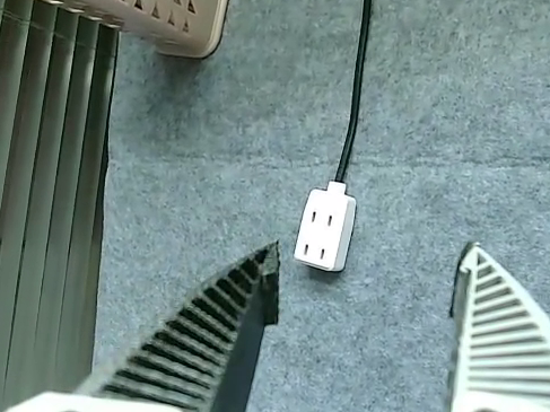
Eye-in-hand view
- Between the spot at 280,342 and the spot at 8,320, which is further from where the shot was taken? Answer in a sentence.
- Of the spot at 8,320 and the spot at 280,342, the more distant from the viewpoint is the spot at 8,320.
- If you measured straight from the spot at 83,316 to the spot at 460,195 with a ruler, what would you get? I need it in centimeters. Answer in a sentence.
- The spot at 83,316 and the spot at 460,195 are 35.4 cm apart.
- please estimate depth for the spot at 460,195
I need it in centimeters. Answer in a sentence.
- The distance between the camera and the spot at 460,195 comes out to 29.7 cm.
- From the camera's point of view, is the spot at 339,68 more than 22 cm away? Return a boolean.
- True
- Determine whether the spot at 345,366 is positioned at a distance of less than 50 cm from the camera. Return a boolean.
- True
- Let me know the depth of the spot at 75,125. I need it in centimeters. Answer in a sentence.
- The distance between the lens and the spot at 75,125 is 46.5 cm.
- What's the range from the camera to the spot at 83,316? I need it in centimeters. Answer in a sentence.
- The distance between the camera and the spot at 83,316 comes out to 48.0 cm.
